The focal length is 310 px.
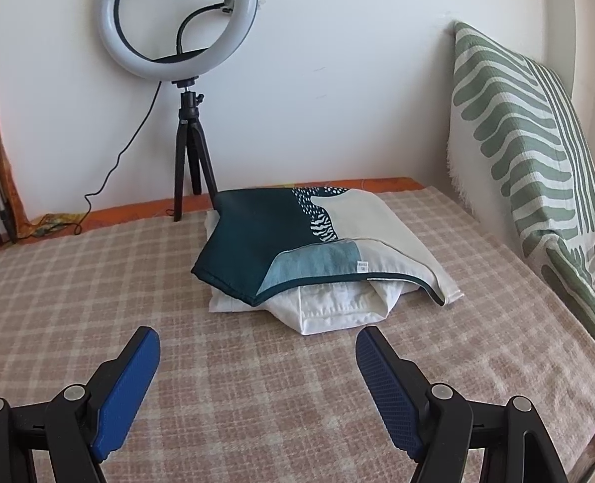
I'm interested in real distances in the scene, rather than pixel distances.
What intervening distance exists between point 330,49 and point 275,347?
1.661ft

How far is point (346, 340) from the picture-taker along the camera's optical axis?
29.5 centimetres

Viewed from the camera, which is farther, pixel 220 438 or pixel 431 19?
pixel 431 19

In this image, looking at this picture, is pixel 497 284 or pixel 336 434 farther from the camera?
pixel 497 284

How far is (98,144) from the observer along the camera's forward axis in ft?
1.44

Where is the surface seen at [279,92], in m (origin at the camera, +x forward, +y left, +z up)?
(0.506, 0.026, 0.269)

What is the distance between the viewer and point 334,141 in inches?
23.43

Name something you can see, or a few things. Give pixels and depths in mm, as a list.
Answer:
- checked blanket [64, 290]: 315 mm

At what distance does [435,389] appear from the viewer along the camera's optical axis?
73mm

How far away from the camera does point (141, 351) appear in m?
0.09

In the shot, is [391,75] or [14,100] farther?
[391,75]

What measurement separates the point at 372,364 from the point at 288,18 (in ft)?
1.78

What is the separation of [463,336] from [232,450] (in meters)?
0.27

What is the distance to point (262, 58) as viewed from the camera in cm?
46.0

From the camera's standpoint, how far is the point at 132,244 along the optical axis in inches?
16.08

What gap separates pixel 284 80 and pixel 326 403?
0.50 m

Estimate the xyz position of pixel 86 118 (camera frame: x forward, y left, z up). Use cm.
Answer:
(40.2, 35.3, 21.7)

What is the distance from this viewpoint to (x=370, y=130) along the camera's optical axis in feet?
1.99
